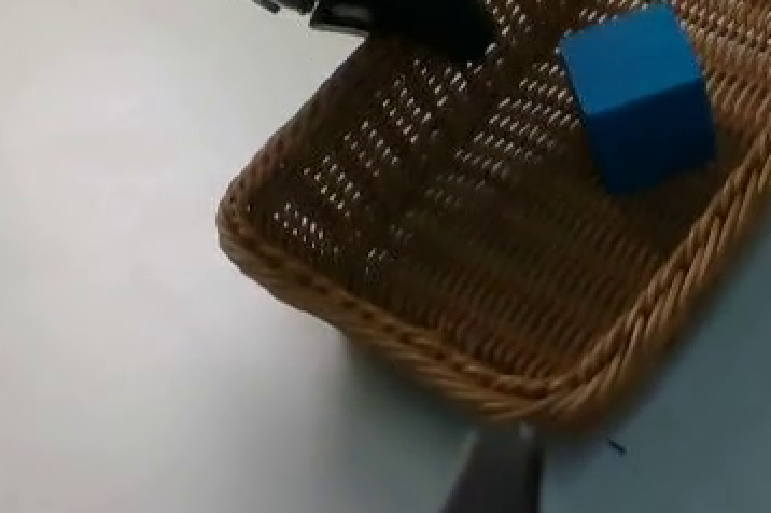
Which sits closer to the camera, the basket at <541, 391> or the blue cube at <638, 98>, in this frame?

The basket

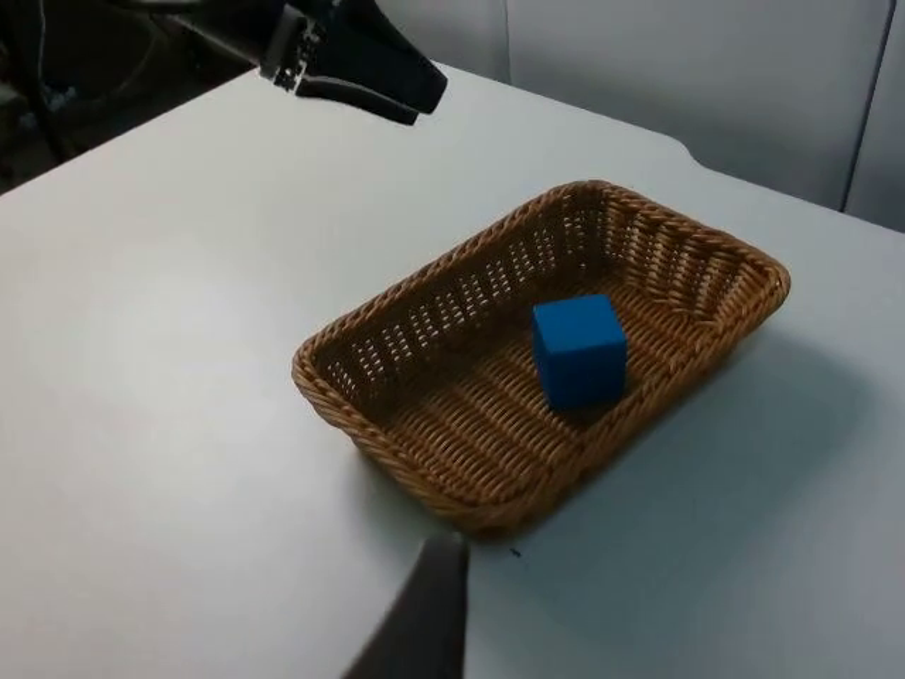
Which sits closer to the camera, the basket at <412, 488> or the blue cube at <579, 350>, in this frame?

The basket

